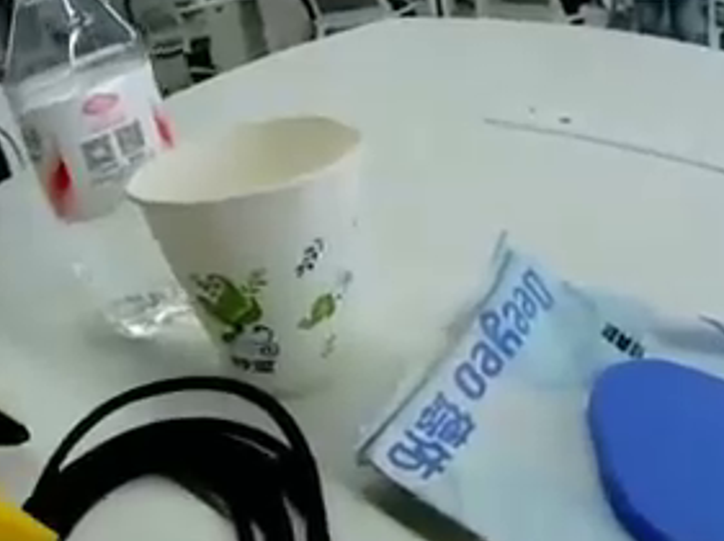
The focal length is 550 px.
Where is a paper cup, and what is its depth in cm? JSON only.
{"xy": [253, 204], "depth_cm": 13.7}
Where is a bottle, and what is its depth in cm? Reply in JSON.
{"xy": [81, 86], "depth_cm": 16.9}
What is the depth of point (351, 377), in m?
0.194
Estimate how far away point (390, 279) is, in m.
0.237
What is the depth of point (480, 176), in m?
0.302
